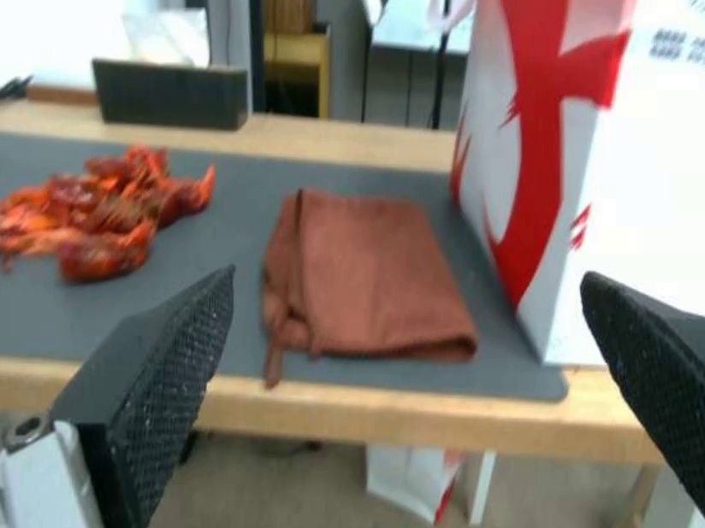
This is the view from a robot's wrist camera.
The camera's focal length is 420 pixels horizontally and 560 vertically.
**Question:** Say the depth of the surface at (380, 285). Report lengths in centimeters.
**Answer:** ~34.6cm

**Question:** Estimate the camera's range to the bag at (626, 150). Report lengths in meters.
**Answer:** ~0.242m

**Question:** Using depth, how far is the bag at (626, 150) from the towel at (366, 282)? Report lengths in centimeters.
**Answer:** ~19.6cm

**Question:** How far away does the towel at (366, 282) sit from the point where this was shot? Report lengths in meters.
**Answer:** ~0.348m

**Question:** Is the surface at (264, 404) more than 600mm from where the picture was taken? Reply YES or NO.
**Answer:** NO

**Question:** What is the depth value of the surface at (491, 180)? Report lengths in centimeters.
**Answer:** ~35.8cm

